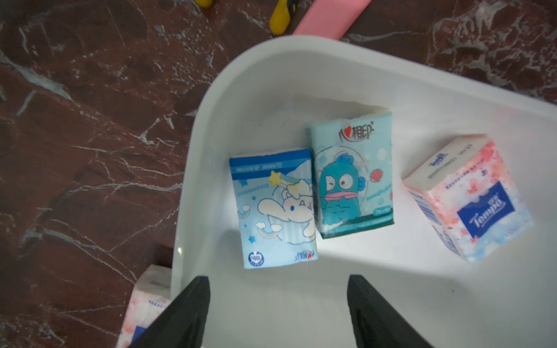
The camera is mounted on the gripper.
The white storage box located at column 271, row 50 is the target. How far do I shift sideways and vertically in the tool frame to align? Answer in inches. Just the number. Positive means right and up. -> [-0.1, +3.7]
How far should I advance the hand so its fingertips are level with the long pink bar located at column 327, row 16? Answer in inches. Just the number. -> 3.8
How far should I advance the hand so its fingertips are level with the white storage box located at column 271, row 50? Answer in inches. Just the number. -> 1.3
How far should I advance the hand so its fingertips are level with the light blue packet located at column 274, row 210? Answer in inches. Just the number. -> 1.5
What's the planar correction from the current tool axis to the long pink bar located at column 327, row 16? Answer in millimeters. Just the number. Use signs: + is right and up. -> [+33, +117]
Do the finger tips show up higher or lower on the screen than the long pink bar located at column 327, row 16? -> lower
